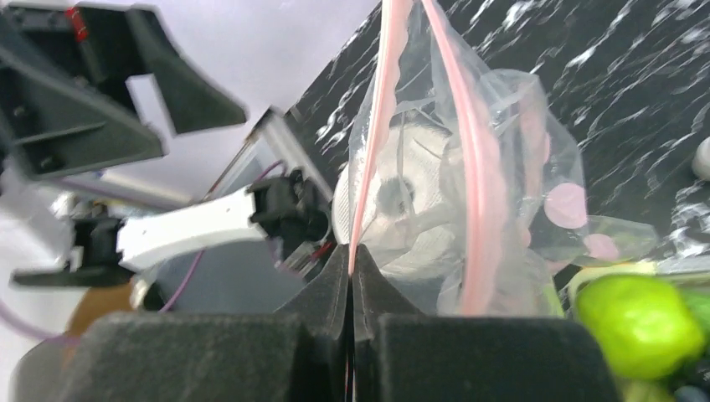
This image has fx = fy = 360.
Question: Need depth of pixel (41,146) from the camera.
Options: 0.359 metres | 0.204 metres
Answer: 0.204 metres

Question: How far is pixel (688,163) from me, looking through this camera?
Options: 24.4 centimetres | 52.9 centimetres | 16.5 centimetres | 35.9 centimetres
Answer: 35.9 centimetres

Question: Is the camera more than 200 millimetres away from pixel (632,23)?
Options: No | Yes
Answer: Yes

